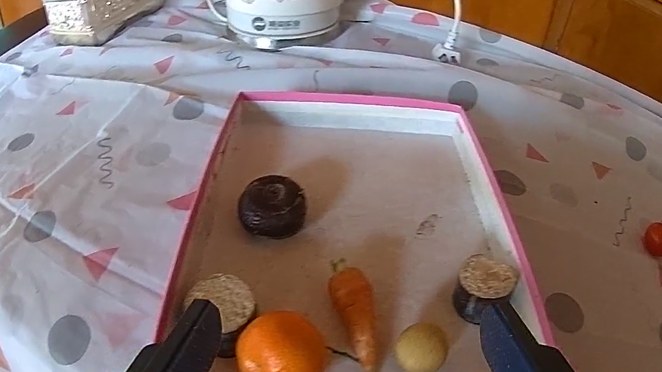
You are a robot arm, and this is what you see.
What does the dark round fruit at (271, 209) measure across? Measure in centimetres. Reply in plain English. Measured across, the dark round fruit at (271, 209) comes to 4.1 centimetres.
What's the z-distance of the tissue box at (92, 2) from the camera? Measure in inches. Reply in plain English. The range from the camera to the tissue box at (92, 2) is 16.5 inches.
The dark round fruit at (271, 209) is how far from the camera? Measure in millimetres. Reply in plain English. The dark round fruit at (271, 209) sits 233 millimetres from the camera.
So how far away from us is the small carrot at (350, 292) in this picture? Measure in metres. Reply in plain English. From where the picture was taken, the small carrot at (350, 292) is about 0.202 metres away.
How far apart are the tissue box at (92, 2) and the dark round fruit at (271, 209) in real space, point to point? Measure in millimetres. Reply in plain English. The segment joining the tissue box at (92, 2) and the dark round fruit at (271, 209) has a length of 448 millimetres.
